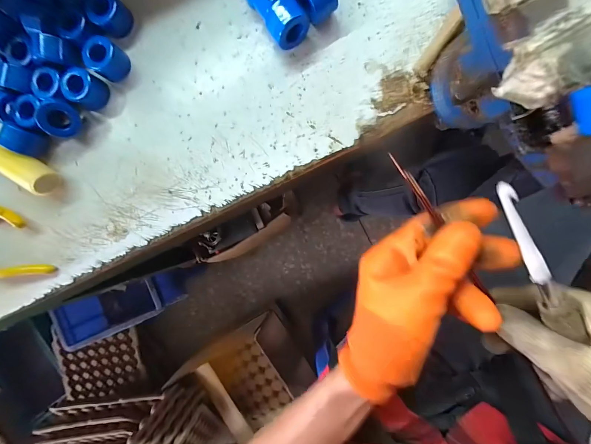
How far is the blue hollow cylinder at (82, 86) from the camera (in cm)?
23.1
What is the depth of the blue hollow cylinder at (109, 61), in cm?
22.7
